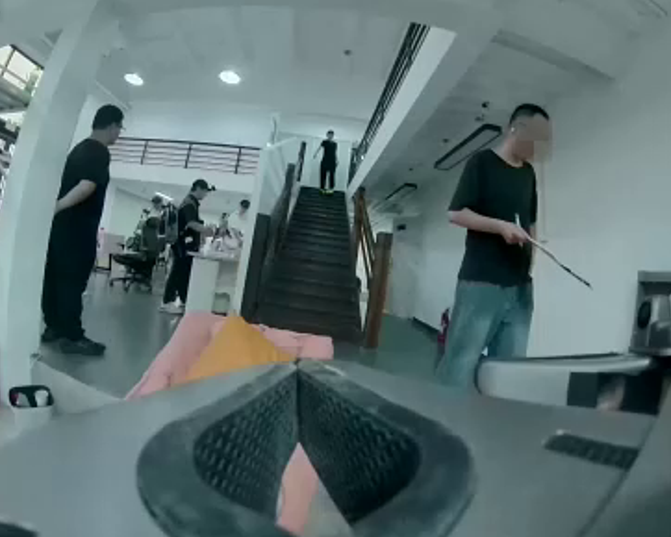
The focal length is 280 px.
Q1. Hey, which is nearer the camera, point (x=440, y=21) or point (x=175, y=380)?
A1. point (x=175, y=380)

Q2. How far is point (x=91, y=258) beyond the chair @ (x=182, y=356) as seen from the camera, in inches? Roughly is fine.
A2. 18

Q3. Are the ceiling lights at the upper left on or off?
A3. On

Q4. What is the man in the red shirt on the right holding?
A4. His shirt is black; he holds a thin stick

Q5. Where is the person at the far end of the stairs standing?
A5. At the top of the stairs

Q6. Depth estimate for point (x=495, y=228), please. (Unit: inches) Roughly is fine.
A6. 49

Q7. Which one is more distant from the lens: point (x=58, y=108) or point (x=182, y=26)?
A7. point (x=182, y=26)

